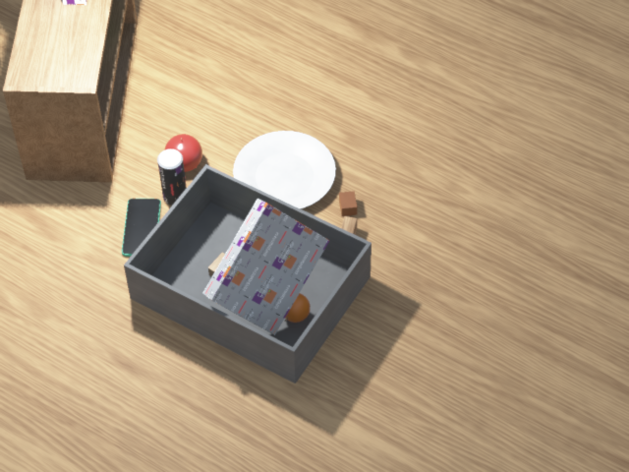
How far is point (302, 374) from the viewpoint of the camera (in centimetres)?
306.3

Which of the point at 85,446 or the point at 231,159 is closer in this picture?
the point at 85,446

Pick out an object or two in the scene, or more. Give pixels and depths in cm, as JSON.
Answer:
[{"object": "phone", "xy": [139, 222], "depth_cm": 328.0}, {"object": "block", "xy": [348, 204], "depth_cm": 327.7}]

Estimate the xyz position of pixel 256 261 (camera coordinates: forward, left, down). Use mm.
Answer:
(3010, 114, 49)

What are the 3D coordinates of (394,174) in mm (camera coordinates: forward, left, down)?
(3360, -175, -134)

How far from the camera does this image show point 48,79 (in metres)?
3.145

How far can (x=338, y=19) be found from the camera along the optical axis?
363.9 cm

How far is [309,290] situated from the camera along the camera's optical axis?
317.8cm

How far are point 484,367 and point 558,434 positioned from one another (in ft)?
0.666

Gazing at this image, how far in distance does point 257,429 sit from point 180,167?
0.593 meters

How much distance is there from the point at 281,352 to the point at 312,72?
822 millimetres

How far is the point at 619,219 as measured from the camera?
328.0cm

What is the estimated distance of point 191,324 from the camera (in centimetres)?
310.7

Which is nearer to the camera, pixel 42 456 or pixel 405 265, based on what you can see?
pixel 42 456

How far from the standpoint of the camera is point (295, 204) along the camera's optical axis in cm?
329.7

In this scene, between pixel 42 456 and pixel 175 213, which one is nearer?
pixel 42 456

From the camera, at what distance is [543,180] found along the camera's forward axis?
3345 mm

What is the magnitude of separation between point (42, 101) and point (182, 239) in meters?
0.410
